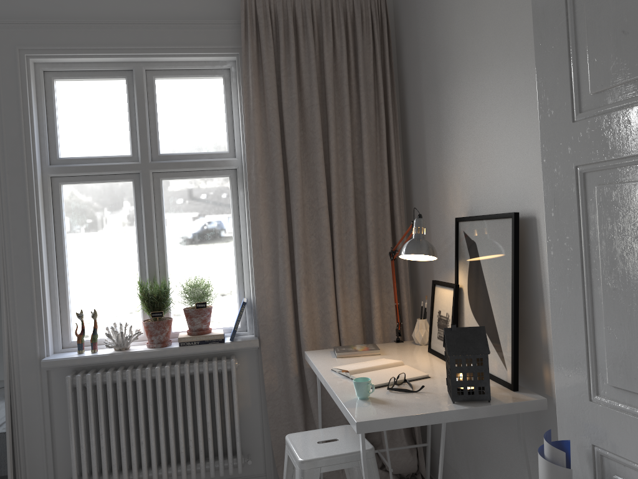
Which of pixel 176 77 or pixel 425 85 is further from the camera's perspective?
pixel 176 77

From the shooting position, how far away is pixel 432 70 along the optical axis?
2652 mm

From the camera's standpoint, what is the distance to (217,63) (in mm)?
3050

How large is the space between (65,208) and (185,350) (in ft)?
3.30

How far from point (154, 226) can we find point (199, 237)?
0.81 ft

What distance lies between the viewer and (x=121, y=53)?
9.45 ft

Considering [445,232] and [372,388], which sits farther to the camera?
[445,232]

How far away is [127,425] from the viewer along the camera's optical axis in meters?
2.85

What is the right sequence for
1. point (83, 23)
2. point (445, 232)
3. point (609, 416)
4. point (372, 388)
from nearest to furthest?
point (609, 416)
point (372, 388)
point (445, 232)
point (83, 23)

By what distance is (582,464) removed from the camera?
1.46 m

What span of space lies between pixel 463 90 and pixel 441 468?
4.91ft

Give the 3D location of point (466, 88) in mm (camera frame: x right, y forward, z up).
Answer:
(617, 2313, 622)

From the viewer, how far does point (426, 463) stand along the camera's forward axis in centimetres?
287

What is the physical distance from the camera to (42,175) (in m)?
2.89

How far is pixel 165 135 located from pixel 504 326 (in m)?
2.05

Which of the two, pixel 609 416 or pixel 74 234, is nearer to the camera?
pixel 609 416

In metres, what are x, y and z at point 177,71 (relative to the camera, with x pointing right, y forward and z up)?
(-0.78, 3.04, 0.91)

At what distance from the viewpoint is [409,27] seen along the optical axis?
2.93 meters

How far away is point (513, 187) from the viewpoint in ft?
6.53

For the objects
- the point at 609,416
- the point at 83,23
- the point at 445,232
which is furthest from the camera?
the point at 83,23

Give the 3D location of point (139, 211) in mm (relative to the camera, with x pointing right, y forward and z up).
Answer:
(-977, 3002, 144)

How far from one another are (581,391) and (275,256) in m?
1.78

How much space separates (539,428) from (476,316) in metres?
0.46
